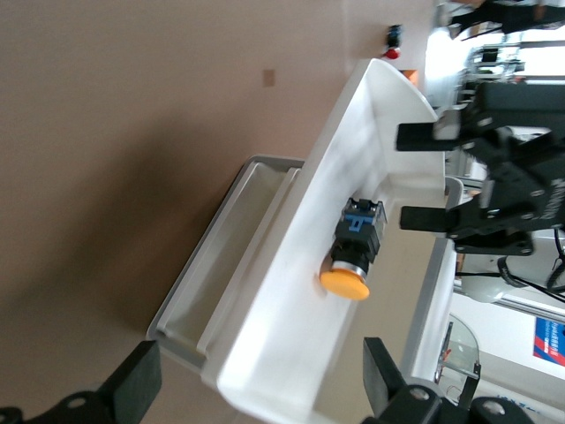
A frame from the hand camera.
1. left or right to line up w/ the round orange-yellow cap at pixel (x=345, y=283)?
For the round orange-yellow cap at pixel (x=345, y=283), it's right.
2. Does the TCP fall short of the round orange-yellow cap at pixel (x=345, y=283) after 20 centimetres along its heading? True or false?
false
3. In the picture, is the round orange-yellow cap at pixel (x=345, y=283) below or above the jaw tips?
The round orange-yellow cap at pixel (x=345, y=283) appears above the jaw tips in the picture.
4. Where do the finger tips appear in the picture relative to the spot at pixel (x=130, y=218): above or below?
The finger tips appear below the spot at pixel (x=130, y=218) in the picture.
